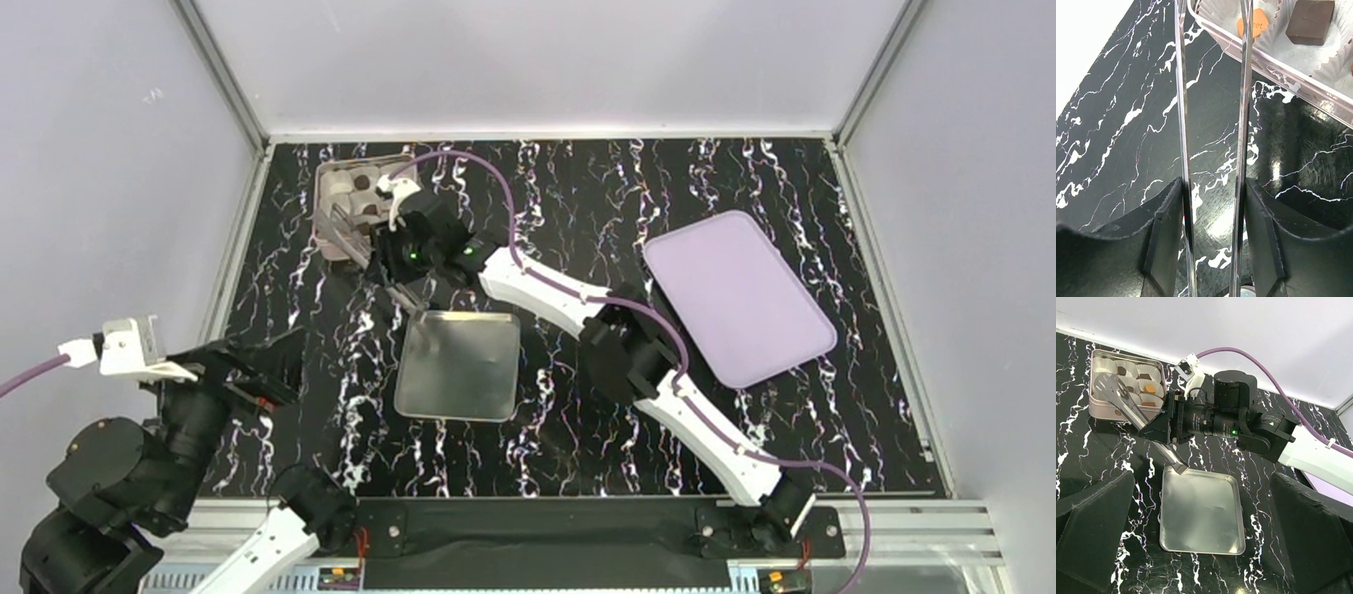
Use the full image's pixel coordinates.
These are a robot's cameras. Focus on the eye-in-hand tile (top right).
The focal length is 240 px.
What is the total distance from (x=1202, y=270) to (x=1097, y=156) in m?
0.183

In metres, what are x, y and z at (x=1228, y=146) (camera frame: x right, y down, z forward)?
(0.021, -0.002, 0.210)

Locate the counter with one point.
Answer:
(1108, 124)

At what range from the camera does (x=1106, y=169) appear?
28.6 cm

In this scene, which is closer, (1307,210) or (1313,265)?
(1313,265)

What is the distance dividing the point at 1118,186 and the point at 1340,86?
0.769 feet

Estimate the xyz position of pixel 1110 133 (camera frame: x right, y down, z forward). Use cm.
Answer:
(-11.1, -1.8, 29.1)

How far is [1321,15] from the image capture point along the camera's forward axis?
6.26 inches

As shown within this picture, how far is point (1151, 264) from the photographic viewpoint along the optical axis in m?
0.074

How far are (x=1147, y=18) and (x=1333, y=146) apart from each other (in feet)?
0.807

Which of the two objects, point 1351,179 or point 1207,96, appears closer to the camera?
point 1351,179

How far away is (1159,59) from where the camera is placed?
265 mm

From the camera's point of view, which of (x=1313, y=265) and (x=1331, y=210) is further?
(x=1331, y=210)

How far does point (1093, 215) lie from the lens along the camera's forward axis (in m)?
0.288

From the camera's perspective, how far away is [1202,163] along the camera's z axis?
0.221m

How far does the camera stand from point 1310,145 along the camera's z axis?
0.176m

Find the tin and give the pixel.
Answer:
[1313, 99]

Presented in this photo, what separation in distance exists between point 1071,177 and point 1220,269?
22.9 centimetres

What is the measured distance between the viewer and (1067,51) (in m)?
0.348
